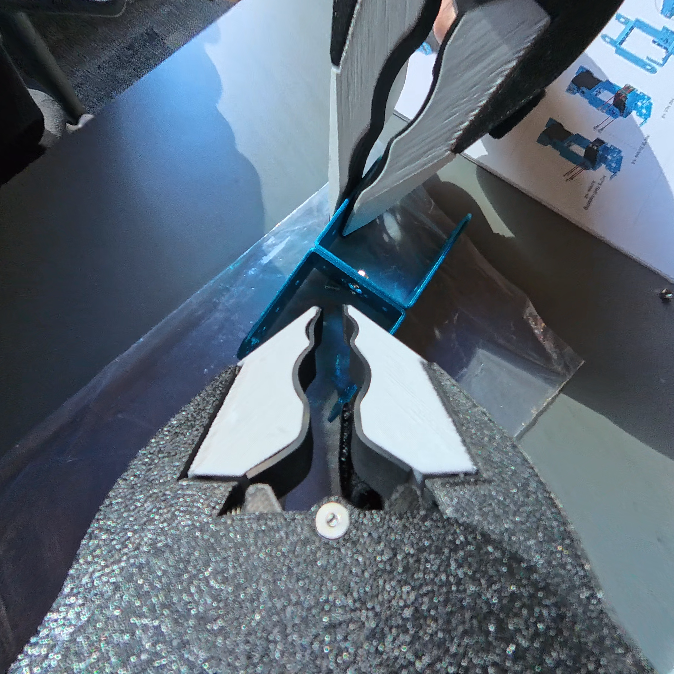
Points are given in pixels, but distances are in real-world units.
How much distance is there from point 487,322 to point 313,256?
10.6cm

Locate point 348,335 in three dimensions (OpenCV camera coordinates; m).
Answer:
(0.005, -0.001, 0.124)

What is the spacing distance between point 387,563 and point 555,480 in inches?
6.52

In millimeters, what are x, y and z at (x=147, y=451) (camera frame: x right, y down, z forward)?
(-45, 27, 67)

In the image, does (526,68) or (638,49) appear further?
(638,49)

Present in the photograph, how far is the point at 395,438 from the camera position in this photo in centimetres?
7.1

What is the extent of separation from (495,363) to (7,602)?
275 mm

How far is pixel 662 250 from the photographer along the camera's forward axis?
0.570ft

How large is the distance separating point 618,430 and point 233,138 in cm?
27.7

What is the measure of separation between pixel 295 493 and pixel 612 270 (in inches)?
8.82

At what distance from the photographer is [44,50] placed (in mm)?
381

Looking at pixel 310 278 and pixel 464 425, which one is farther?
pixel 310 278

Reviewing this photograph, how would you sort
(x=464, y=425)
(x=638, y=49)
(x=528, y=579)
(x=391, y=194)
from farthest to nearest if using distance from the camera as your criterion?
(x=638, y=49) > (x=391, y=194) > (x=464, y=425) > (x=528, y=579)

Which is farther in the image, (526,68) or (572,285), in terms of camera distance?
(572,285)

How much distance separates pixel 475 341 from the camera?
0.164m

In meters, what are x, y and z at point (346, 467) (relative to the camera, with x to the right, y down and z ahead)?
(0.005, 0.070, 0.153)

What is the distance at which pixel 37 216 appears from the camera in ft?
0.506

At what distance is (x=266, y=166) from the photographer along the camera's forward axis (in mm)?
165

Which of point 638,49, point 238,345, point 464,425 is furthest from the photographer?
point 638,49

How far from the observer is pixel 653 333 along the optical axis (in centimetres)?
17.0

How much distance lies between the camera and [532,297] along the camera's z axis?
6.61 inches

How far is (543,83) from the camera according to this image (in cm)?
9.6

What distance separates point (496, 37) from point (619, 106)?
0.511 feet
